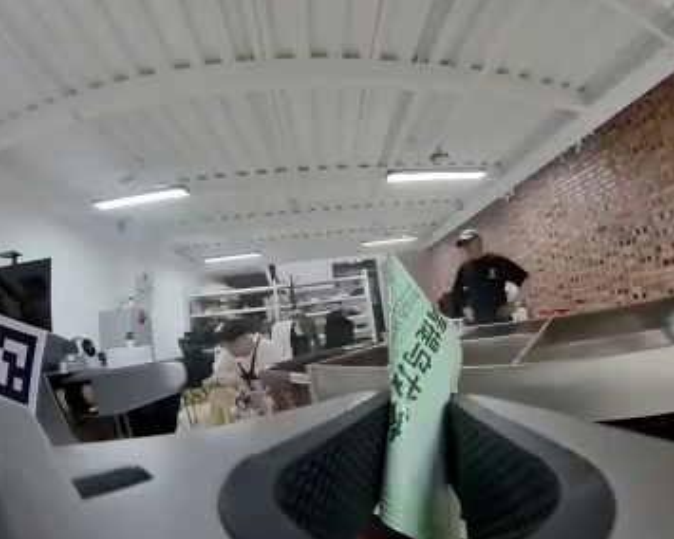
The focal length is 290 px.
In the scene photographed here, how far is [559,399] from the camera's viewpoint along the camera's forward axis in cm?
24.5

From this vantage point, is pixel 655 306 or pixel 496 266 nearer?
pixel 655 306

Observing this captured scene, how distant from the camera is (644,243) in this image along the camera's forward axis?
4.844ft

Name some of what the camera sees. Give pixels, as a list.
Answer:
- thin green packet (424, 380)

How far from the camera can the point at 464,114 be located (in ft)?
7.901

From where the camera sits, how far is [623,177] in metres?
1.582

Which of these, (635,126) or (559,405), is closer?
(559,405)

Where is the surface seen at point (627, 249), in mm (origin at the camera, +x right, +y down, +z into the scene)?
(2496, -124, 1669)

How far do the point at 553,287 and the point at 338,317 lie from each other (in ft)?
8.877

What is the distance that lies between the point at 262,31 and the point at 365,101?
1.063 m

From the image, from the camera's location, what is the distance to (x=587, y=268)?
86.09 inches

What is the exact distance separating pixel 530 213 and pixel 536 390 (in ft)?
11.848

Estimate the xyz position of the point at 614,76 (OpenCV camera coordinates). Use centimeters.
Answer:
(233.4, -173.1, 140.5)

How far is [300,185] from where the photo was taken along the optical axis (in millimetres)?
3549

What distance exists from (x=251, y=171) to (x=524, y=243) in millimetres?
3623

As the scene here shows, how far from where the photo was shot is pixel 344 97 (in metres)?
2.234

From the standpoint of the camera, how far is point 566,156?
7.316ft

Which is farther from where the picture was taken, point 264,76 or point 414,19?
point 264,76
